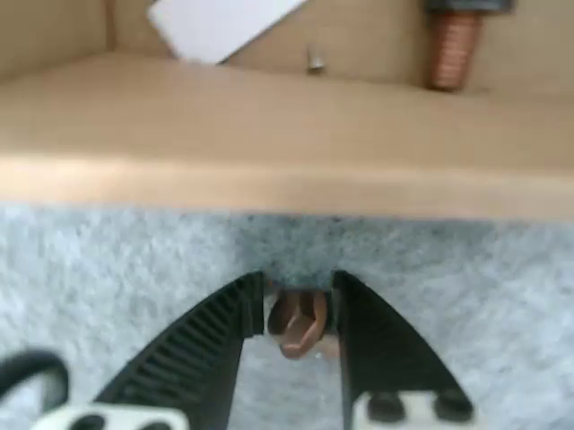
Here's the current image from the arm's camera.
Operator: Say the depth of the copper bolt at column 299, row 322.
A. 44 mm
B. 193 mm
C. 117 mm
D. 72 mm
Robot: C
Operator: Distance of the spot at pixel column 257, row 384 from the lens?
A. 141 mm
B. 236 mm
Robot: A
Operator: How far from the camera would you say the spot at pixel column 474, row 338 is?
A. 231 mm
B. 129 mm
Robot: B
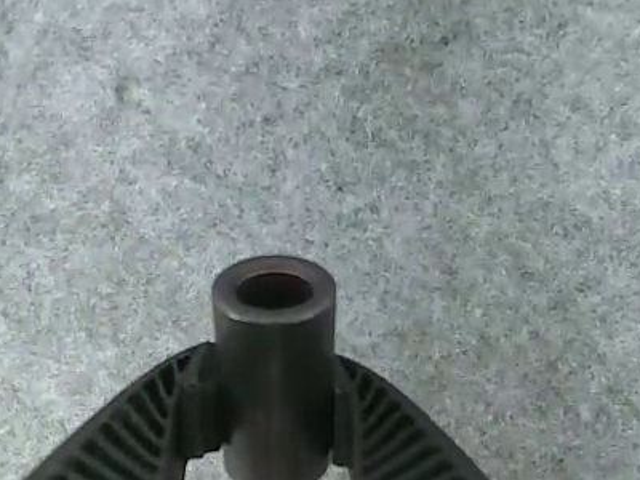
Operator: Say the depth of the sleeve at column 272, row 333.
A. 234 mm
B. 109 mm
Robot: B
Operator: Distance of the spot at pixel column 436, row 132 from the lens?
A. 440 mm
B. 231 mm
C. 838 mm
D. 122 mm
Robot: B
Operator: How far from the camera would you say the spot at pixel column 525, row 239 is?
A. 226 mm
B. 383 mm
C. 649 mm
Robot: A
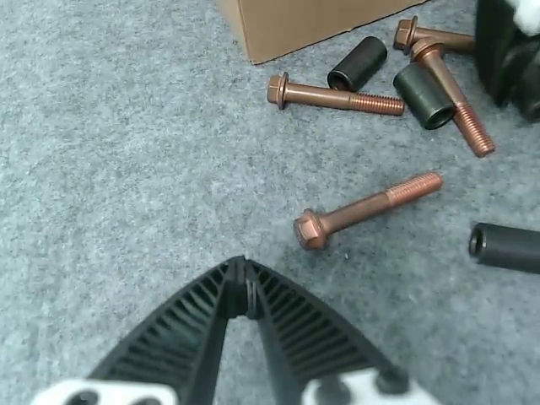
Operator: Say the depth of the lone bolt at column 367, row 207.
A. 178 mm
B. 54 mm
C. 98 mm
D. 30 mm
Robot: A
Operator: Distance of the spot at pixel column 269, row 175 from the lens?
A. 121 mm
B. 202 mm
C. 336 mm
D. 560 mm
Robot: B
Operator: How far from the camera would you say the spot at pixel column 396, row 48 is?
A. 233 mm
B. 57 mm
C. 28 mm
D. 115 mm
Robot: A
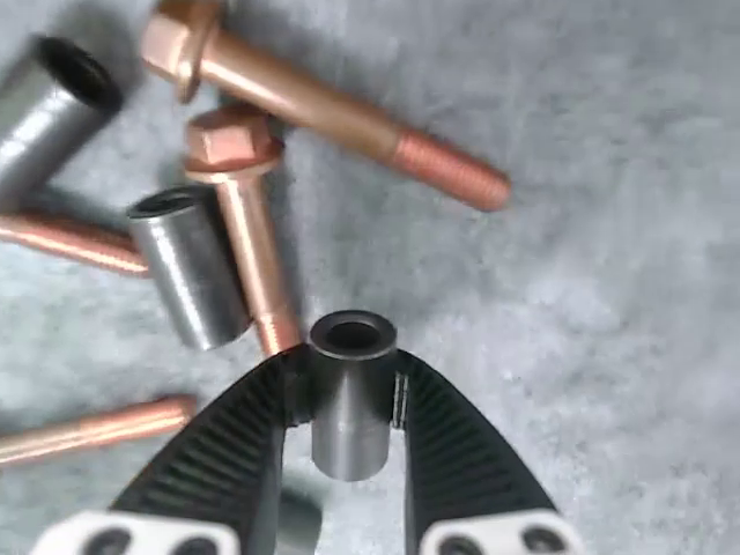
Operator: Say the depth of the dark sleeve at column 349, row 434.
A. 116 mm
B. 448 mm
C. 228 mm
Robot: A
Operator: Distance of the copper bolt at column 245, row 221 from the lens?
A. 51 mm
B. 109 mm
Robot: B
Operator: How far from the camera would you say the grey carpet at column 601, row 348 is?
A. 142 mm
B. 249 mm
Robot: A
